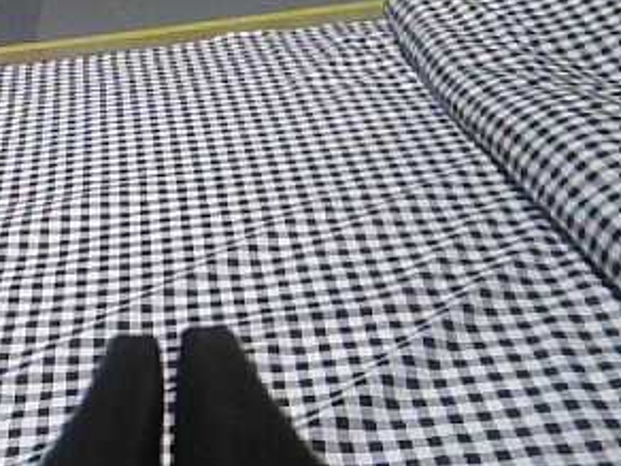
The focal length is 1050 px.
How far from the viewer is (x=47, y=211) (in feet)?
3.566

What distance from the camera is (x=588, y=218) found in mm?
937

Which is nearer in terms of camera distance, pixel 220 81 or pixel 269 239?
pixel 269 239

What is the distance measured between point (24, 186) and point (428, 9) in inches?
22.64

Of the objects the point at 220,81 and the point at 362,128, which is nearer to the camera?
the point at 362,128

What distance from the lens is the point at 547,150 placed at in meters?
1.024

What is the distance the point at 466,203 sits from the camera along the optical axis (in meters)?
1.054

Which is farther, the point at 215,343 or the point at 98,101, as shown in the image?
the point at 98,101

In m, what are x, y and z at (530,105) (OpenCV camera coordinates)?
(0.221, -0.130, 1.098)

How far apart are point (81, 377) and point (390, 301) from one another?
26.8cm

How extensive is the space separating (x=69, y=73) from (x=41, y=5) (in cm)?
204.6

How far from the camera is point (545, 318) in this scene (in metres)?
0.885

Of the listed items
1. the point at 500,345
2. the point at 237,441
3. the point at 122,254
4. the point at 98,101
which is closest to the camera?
the point at 237,441

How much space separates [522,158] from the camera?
105.3 centimetres

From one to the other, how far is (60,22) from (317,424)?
2.621 meters

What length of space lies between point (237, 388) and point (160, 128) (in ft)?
3.832

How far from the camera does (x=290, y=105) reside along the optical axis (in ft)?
4.211

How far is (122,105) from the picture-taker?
1.320 metres

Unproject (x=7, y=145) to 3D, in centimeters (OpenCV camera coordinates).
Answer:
(-36.6, -10.4, 123.9)

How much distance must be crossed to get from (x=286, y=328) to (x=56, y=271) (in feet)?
0.800

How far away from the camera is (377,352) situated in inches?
33.75

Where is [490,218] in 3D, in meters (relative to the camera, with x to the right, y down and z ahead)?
(0.168, -0.015, 1.026)

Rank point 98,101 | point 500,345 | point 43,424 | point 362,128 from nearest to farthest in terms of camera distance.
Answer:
point 43,424, point 500,345, point 362,128, point 98,101
